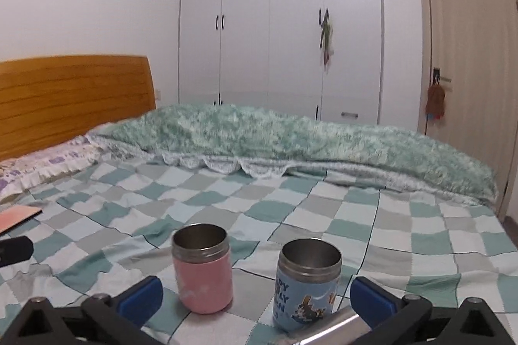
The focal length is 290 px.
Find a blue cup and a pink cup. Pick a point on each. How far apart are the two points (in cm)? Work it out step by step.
Blue cup: at (309, 284), depth ≈ 32.3 cm
Pink cup: at (203, 267), depth ≈ 35.8 cm
Difference in the image plane ≈ 13.0 cm
Depth difference = 35.8 − 32.3 = 3.5 cm
Total distance = √(difference in the image plane² + depth difference²) = √(13.0² + 3.5²) = 13.5 cm
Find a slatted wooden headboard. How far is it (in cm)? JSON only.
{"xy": [44, 102], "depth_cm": 116.2}
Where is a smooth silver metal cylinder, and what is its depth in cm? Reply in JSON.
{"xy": [328, 332], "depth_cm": 29.8}
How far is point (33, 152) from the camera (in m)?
1.145
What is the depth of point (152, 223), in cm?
63.9
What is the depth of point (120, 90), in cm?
168.9
